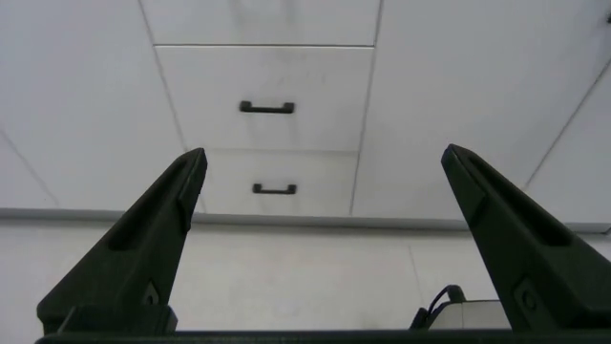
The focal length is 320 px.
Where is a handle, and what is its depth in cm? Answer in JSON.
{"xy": [246, 108], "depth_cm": 57.3}
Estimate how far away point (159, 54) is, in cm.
53.3
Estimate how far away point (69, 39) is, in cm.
52.6
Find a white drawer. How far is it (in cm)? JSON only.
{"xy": [315, 77], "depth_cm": 55.1}
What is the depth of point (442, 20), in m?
0.486
